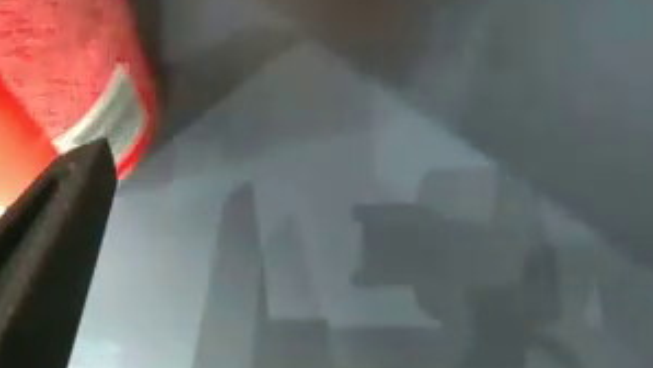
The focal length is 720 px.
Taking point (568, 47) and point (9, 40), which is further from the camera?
point (568, 47)

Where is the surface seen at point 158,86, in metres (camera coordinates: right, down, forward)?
(-0.056, -0.033, 0.240)

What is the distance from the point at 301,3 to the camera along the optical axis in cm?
25.6

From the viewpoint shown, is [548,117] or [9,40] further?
[548,117]

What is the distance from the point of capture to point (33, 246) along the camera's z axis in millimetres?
91

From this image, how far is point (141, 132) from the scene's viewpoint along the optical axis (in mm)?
215

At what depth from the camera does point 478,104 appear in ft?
0.82

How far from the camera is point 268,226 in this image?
229 millimetres

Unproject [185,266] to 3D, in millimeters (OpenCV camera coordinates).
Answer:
(-44, 26, 222)

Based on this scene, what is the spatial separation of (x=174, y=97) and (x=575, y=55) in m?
0.14

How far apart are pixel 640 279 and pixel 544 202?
41mm

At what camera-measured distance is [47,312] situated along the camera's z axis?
0.09 meters

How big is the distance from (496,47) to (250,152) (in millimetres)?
97

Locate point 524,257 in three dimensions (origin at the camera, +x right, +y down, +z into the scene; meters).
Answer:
(0.066, 0.025, 0.235)

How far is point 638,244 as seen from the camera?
0.24 metres

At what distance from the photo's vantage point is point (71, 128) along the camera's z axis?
6.89 inches

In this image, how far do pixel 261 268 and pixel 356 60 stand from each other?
82 mm

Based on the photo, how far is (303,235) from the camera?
0.752 ft

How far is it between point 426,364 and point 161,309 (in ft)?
0.27

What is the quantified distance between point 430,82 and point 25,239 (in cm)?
18.1

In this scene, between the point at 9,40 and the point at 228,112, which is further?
the point at 228,112
